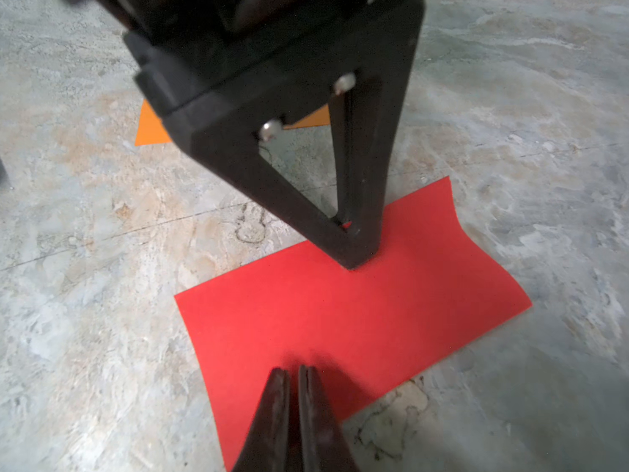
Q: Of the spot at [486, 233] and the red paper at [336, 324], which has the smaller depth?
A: red paper at [336, 324]
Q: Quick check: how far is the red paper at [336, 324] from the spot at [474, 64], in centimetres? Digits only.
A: 18.3
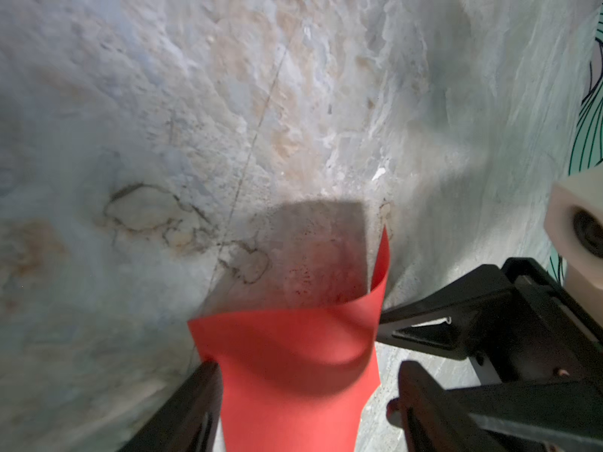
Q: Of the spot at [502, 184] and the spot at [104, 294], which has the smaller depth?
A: spot at [104, 294]
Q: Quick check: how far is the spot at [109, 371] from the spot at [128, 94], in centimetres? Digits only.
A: 7.7
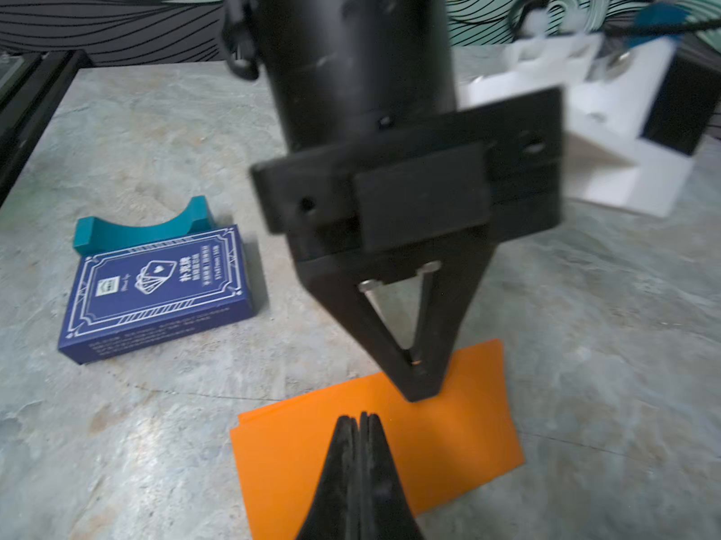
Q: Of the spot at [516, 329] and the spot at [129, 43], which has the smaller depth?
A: spot at [516, 329]
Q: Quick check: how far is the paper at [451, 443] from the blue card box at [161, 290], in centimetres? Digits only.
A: 16.8
